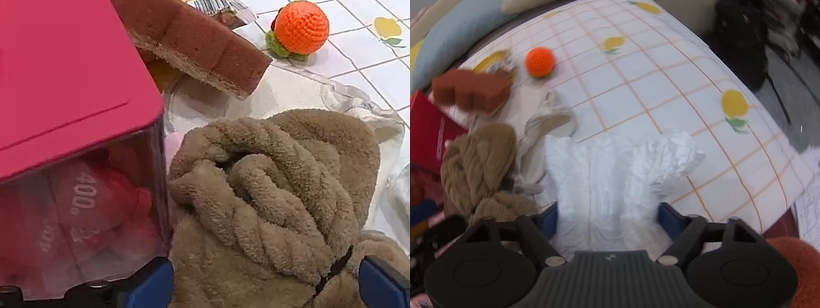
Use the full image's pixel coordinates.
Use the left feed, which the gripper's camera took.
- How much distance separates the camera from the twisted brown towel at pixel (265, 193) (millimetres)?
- 177 millimetres
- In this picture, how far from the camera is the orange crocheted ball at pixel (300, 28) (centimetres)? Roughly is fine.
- 30 centimetres
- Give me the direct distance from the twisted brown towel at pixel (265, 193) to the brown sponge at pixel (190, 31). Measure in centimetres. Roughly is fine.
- 11 centimetres
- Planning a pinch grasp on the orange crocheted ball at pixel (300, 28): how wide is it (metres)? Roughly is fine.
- 0.04 metres
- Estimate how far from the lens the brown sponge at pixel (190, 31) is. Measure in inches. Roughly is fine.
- 9 inches
